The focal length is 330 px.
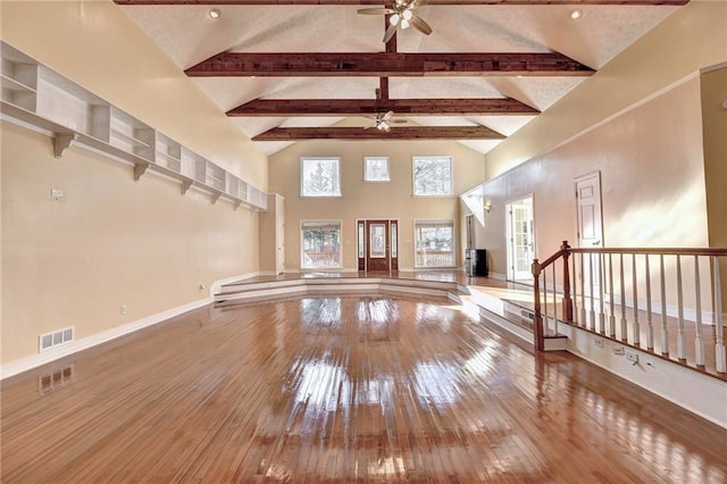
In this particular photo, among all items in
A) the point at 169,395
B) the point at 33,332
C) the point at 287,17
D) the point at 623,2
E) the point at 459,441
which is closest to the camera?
the point at 459,441

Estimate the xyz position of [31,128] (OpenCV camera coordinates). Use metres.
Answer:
(-3.25, -1.10, 3.23)

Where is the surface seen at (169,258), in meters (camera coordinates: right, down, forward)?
(-3.27, 0.28, 5.57)

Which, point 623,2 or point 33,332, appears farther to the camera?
point 623,2

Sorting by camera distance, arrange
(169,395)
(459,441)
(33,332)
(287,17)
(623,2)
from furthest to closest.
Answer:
(287,17) → (623,2) → (33,332) → (169,395) → (459,441)

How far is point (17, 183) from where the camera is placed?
309 cm

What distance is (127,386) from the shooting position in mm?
2797

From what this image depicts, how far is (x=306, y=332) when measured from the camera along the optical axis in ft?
15.2

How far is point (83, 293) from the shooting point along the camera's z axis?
12.5ft

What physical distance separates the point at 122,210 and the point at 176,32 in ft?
9.38

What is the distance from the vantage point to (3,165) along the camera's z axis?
2.98 metres

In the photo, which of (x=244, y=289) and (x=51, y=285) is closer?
(x=51, y=285)

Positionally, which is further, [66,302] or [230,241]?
[230,241]

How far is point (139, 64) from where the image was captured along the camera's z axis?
4656mm

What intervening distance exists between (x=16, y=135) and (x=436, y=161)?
10.6m

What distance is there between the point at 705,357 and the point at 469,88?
22.0 feet

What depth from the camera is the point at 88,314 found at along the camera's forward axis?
153 inches

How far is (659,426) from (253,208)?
9.58m

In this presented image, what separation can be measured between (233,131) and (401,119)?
13.8ft

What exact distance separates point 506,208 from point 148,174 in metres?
7.61

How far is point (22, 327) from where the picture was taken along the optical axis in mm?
3105

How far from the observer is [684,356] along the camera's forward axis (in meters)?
2.33

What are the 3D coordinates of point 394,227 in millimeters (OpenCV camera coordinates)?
(1100, -500, 11633)
